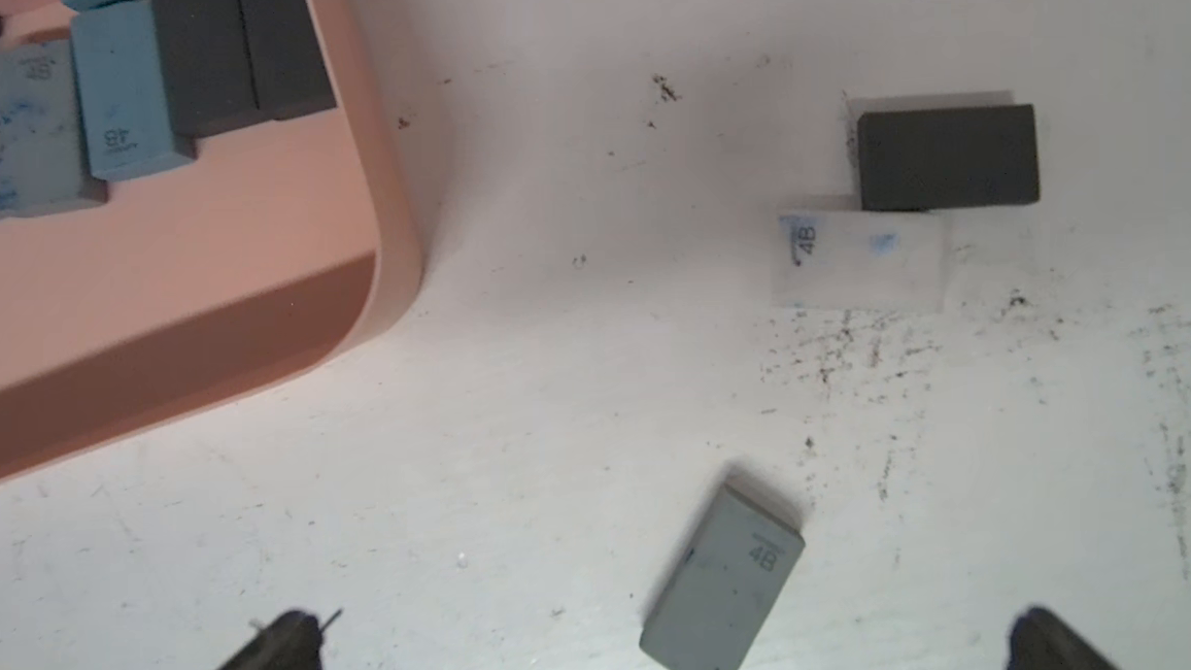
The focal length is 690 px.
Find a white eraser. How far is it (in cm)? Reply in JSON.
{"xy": [859, 261], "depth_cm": 18.4}
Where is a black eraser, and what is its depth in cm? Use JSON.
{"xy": [934, 158], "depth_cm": 18.6}
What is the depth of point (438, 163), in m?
0.202
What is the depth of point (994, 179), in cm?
18.4
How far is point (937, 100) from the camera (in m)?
0.196
